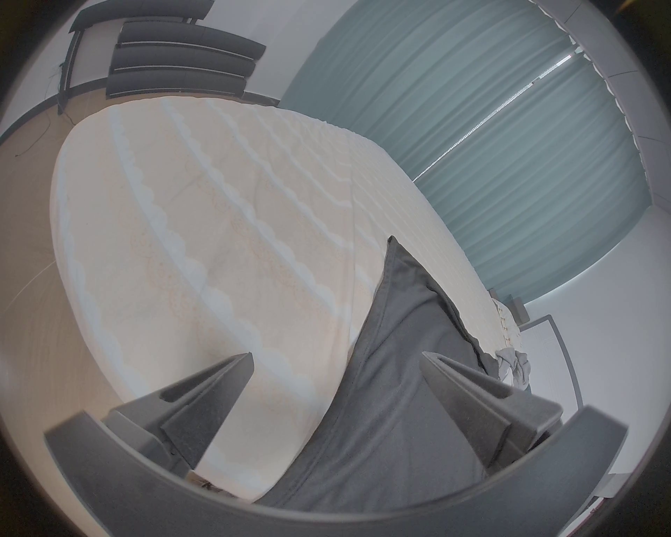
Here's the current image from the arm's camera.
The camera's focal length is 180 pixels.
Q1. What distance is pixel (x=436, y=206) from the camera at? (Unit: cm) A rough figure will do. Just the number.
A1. 140

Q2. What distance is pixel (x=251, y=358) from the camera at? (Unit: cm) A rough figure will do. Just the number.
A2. 10

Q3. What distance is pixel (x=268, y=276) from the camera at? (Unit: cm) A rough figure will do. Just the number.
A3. 15

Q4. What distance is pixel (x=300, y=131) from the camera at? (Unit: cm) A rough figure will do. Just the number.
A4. 33

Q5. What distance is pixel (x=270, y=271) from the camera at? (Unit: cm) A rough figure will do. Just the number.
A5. 15

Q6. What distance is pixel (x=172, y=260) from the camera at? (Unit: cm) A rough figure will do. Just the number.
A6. 10

